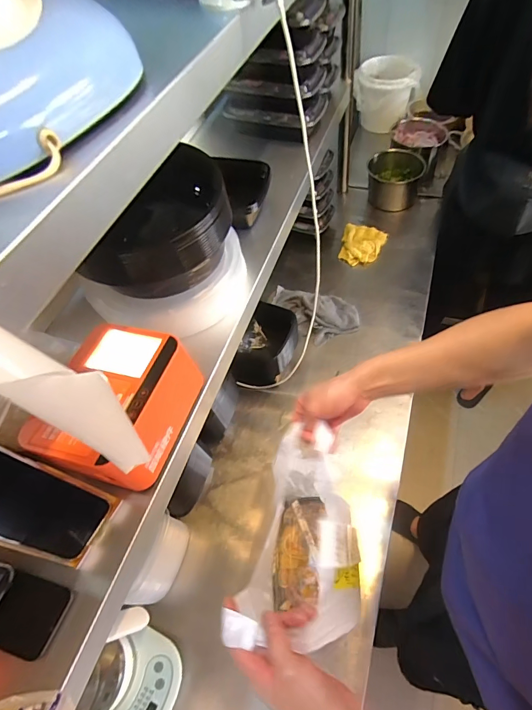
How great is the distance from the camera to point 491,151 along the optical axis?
2.455 feet

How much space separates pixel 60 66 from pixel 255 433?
1.941 feet

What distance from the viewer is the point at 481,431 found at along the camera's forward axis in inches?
48.63

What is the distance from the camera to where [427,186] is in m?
1.13

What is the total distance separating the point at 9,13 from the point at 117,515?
1.408 ft

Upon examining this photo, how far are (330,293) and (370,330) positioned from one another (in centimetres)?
15.8

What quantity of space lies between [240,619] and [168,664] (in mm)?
318

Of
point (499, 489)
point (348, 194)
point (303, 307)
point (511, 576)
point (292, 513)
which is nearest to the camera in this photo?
point (511, 576)

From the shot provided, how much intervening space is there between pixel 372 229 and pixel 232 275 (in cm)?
60.3

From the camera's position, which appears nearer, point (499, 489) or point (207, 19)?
point (499, 489)

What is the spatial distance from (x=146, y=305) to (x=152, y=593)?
44.8cm

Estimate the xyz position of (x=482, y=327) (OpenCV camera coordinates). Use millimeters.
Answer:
(251, -30, 396)

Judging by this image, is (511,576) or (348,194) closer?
(511,576)

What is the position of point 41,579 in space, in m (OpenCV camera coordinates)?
(-0.230, 0.240, 0.399)

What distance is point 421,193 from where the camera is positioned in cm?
112.5

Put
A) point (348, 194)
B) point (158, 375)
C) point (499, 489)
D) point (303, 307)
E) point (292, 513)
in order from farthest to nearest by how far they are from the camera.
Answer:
1. point (348, 194)
2. point (303, 307)
3. point (292, 513)
4. point (158, 375)
5. point (499, 489)

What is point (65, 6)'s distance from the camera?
0.34m

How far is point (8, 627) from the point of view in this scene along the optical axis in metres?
0.37

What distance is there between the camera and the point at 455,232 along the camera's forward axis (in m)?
0.92

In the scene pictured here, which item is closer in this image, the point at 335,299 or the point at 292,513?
the point at 292,513

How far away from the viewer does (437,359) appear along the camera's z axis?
42.4 centimetres

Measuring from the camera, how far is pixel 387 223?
3.469 feet

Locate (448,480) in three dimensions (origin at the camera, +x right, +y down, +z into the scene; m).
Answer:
(0.699, 0.486, 1.255)
